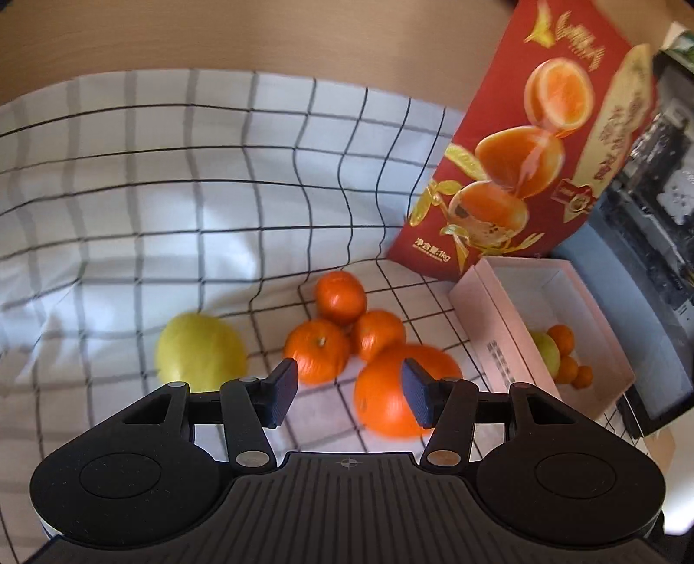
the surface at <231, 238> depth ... 0.22 m
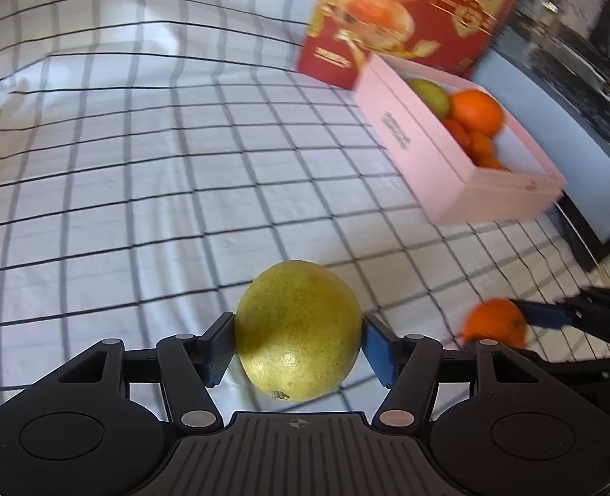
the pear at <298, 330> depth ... 0.12 m
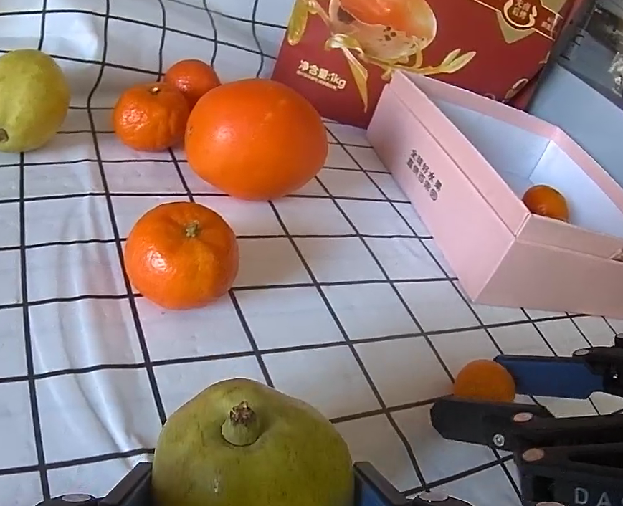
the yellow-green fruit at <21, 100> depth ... 0.26 m
